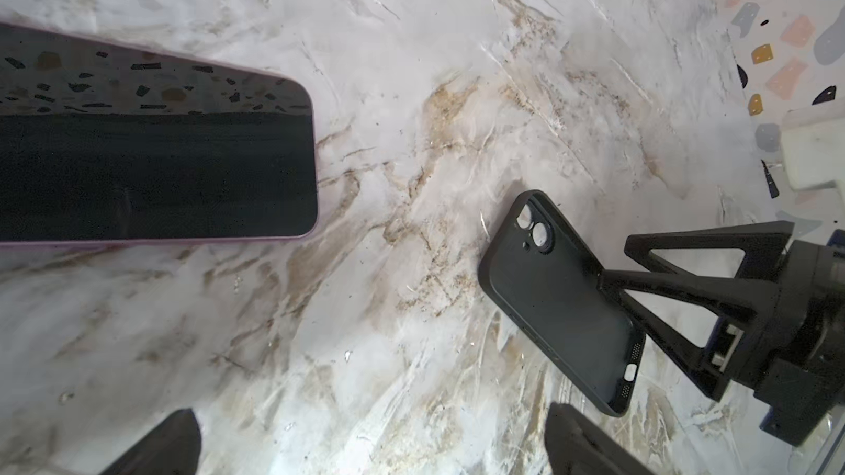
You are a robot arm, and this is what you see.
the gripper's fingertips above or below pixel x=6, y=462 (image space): Above
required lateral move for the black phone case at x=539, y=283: Right
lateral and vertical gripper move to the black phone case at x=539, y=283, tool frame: Right by 0.109m, then down by 0.043m
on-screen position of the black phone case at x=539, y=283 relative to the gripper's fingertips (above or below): Above
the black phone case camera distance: 0.227m
